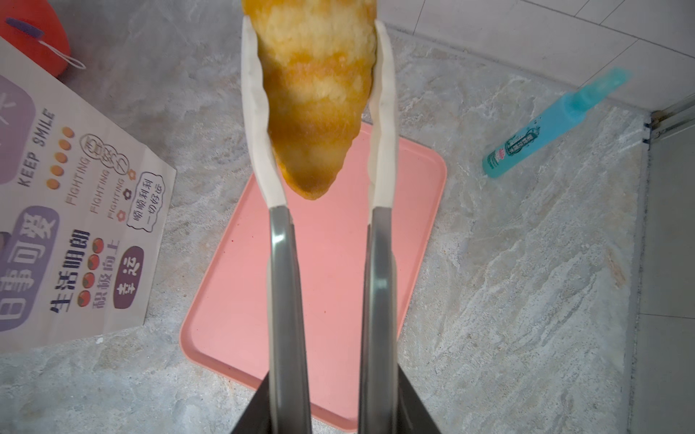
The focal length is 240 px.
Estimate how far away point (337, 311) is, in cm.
33.5
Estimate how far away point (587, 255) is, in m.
0.36
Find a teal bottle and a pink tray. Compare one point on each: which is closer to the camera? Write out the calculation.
Teal bottle: at (565, 113), depth ~ 25.6 cm
Pink tray: at (225, 323), depth ~ 32.7 cm
Comparison: 25.6 < 32.7
Answer: teal bottle
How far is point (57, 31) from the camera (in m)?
0.36
